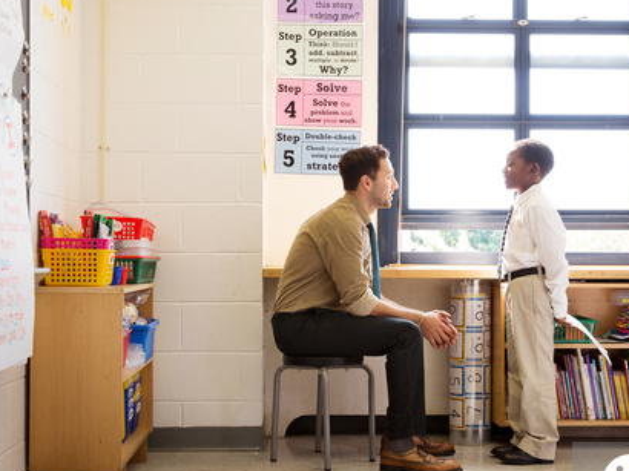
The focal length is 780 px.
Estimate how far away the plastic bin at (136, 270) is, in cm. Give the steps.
Edge pixels: (115, 264), (157, 264)
Physical size ≈ 17.5 cm
Apparent size = 157 - 115 = 42 px
Depth = focal length × physical size / apparent size = 780 × 17.5 / 42 = 325.0 cm
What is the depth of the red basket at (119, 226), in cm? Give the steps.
Edge pixels: (81, 225), (154, 230)
Physical size ≈ 30.7 cm
Apparent size = √((154 - 81)² + (230 - 225)²) = 73 px
Depth = focal length × physical size / apparent size = 780 × 30.7 / 73 = 328.0 cm
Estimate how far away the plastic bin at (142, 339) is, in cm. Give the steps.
Edge pixels: (151, 318), (145, 360)
Physical size ≈ 17.4 cm
Apparent size = √((151 - 145)² + (360 - 318)²) = 42 px
Depth = focal length × physical size / apparent size = 780 × 17.4 / 42 = 323.1 cm
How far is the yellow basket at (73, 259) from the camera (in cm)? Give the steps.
Edge pixels: (41, 261), (114, 262)
Physical size ≈ 26.6 cm
Apparent size = √((114 - 41)² + (262 - 261)²) = 73 px
Depth = focal length × physical size / apparent size = 780 × 26.6 / 73 = 284.2 cm
